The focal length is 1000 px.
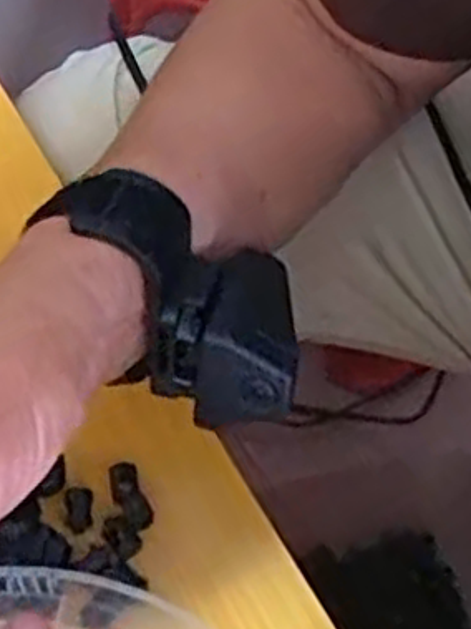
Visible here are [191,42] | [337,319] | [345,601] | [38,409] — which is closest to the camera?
[38,409]

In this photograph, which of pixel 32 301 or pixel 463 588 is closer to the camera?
pixel 32 301

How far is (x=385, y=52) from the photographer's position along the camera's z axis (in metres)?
0.387

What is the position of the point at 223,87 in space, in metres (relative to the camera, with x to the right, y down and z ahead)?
(-0.004, -0.083, 0.361)

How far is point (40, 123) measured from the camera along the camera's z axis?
1.501 ft

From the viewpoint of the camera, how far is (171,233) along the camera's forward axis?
327mm

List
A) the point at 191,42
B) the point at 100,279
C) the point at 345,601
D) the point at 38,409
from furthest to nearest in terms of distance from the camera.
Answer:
the point at 345,601 → the point at 191,42 → the point at 100,279 → the point at 38,409

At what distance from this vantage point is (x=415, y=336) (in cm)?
53.1

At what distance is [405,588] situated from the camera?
2.742ft

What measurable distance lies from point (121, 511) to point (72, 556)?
2.3cm

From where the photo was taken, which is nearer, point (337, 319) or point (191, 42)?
point (191, 42)

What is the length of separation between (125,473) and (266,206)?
0.109 metres

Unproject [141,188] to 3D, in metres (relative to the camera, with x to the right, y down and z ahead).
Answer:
(-0.030, -0.041, 0.322)

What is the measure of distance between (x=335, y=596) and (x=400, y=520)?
80mm

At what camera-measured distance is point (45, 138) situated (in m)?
0.453

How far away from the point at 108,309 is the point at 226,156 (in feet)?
0.269

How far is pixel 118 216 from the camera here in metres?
0.311

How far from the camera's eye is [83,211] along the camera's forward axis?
310 millimetres

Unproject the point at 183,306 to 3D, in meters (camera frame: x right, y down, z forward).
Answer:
(-0.017, -0.003, 0.318)

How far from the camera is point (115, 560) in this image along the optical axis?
1.156 ft

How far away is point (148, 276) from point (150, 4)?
44.8 centimetres

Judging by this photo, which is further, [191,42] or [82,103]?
[82,103]

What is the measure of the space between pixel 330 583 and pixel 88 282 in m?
0.582
